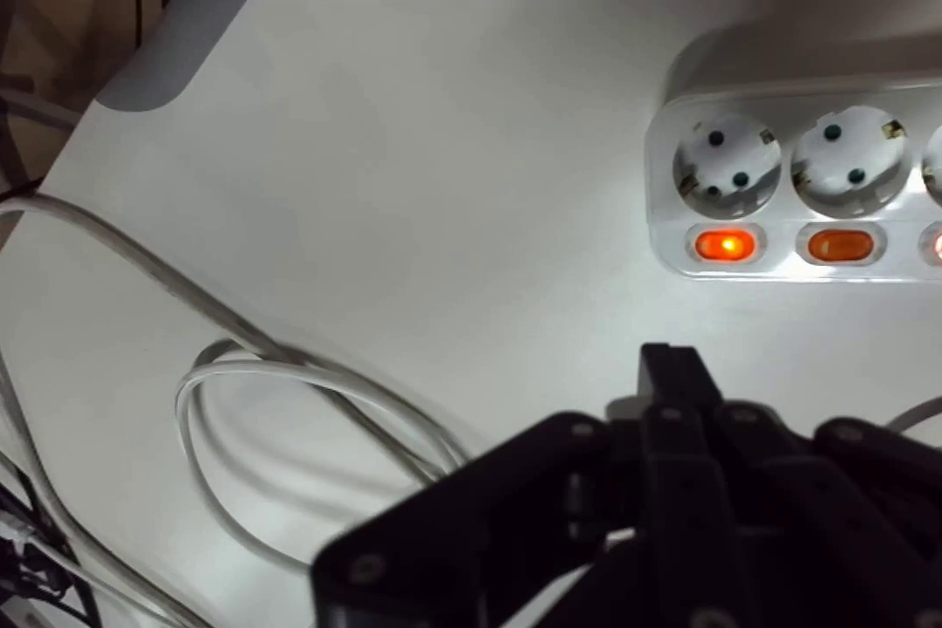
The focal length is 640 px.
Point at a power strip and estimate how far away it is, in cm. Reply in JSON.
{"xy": [927, 180], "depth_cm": 23.0}
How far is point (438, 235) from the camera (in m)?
0.325
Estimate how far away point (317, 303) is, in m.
0.362
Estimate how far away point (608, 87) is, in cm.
27.5
